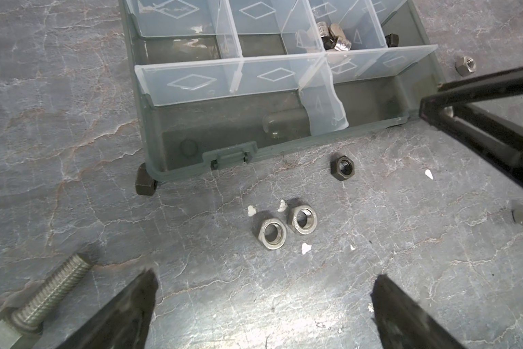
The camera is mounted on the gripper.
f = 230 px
If a tape measure were stretched from the silver nut at (465,65) to the silver screw at (70,272), which way would it unroll in the image, right or left? left
Suppose the image is rotated 180 degrees. Which of the silver nut at (465,65) or the silver screw at (70,272) would end up nearer the top edge? the silver screw
Suppose the image is mirrored so that its left and right trade places. Is the silver screw at (70,272) then on the left or right side? right
Seen from in front of a backlit sign showing this photo, does the black nut at (342,165) appear to the left or right of the silver nut at (465,65)? left
Would you need to subtract from the black nut at (342,165)'s x-coordinate to reach the centre's x? yes
